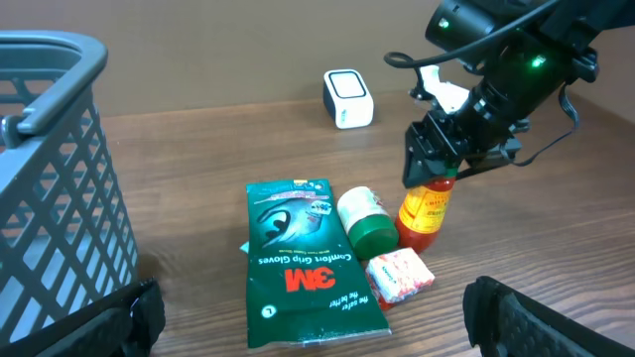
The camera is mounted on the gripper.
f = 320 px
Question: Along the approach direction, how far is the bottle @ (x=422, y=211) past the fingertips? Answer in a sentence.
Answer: Along the gripper's pointing direction, the bottle @ (x=422, y=211) lies ahead of the fingertips by 28.8 cm.

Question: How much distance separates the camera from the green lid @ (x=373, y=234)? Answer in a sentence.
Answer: The distance from the camera to the green lid @ (x=373, y=234) is 42.0 cm.

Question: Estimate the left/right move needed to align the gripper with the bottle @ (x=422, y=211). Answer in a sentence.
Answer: The side-to-side move that centers the gripper on the bottle @ (x=422, y=211) is 13.5 cm to the right.

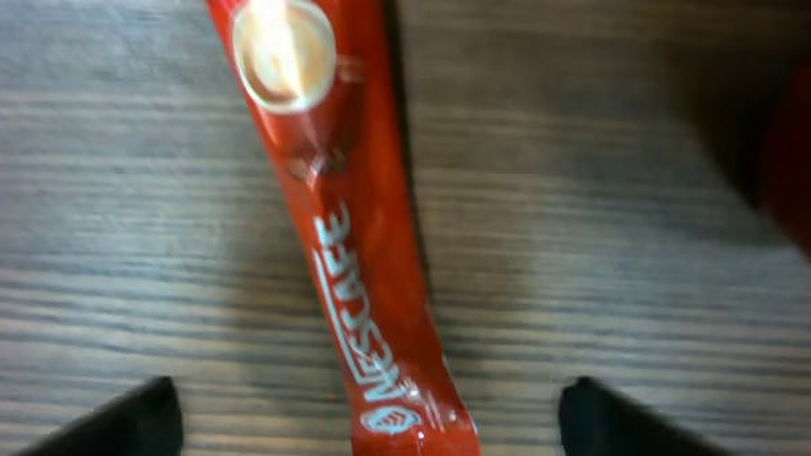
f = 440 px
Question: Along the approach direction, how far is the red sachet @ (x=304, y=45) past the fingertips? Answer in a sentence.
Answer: Along the gripper's pointing direction, the red sachet @ (x=304, y=45) lies ahead of the fingertips by 0.5 cm.

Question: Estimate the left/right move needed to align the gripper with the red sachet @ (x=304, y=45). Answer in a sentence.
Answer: The side-to-side move that centers the gripper on the red sachet @ (x=304, y=45) is 1.1 cm to the left.

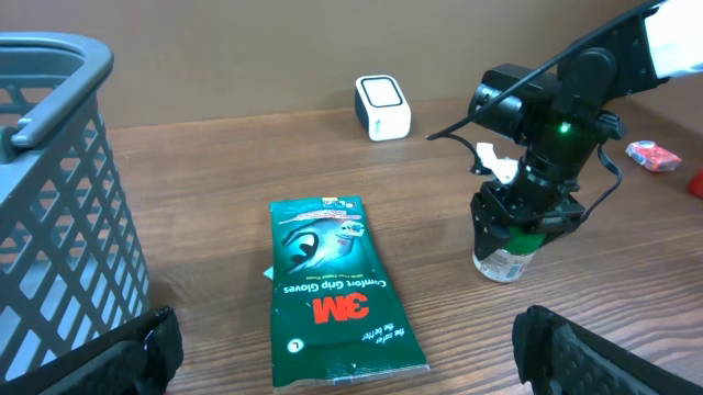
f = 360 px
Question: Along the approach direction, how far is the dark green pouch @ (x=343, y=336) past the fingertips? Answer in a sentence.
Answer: Along the gripper's pointing direction, the dark green pouch lies ahead of the fingertips by 17.6 cm.

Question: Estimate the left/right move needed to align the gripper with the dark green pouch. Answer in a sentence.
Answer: The side-to-side move that centers the gripper on the dark green pouch is 1.0 cm to the left.

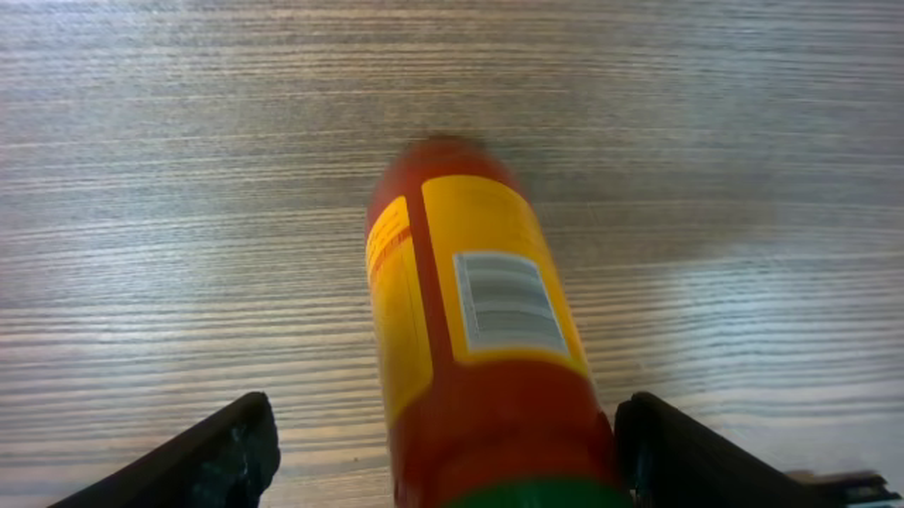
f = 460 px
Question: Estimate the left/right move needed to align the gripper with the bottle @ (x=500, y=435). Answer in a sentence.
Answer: The side-to-side move that centers the gripper on the bottle is 0.9 cm to the right.

